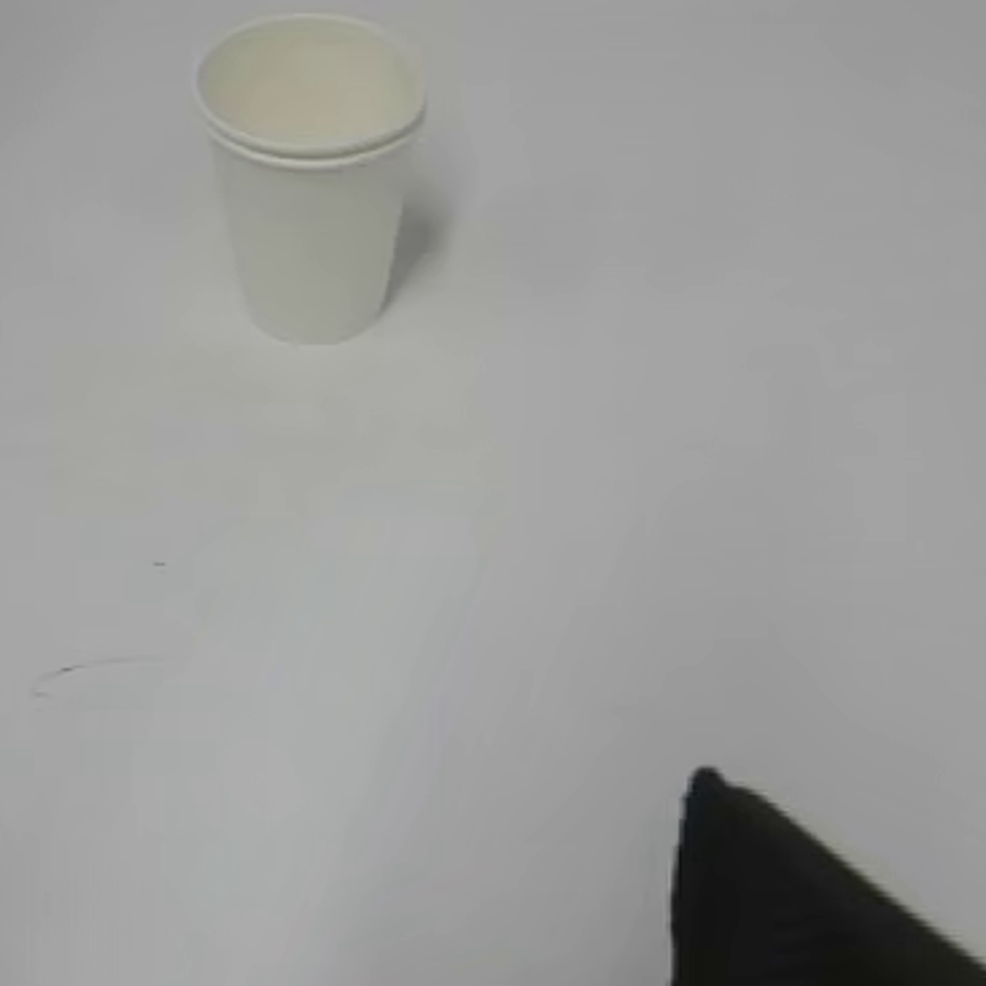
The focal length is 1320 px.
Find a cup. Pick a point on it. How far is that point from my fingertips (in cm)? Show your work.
Where the fingertips would meet: pixel (329, 874), depth ≈ 12.1 cm
Cup: pixel (311, 173), depth ≈ 40.7 cm
Forward = object depth - fingertip depth = 40.7 - 12.1 = 28.6 cm
Right of the fingertips ≈ -0.9 cm
Down from the fingertips ≈ -15.6 cm
Straight-line distance = √(forward² + right² + down²) = √(28.6² + (-0.9)² + (-15.6)²) = 32.6 cm
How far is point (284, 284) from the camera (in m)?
0.449
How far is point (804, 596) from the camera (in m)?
0.413
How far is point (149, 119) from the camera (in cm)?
54.9
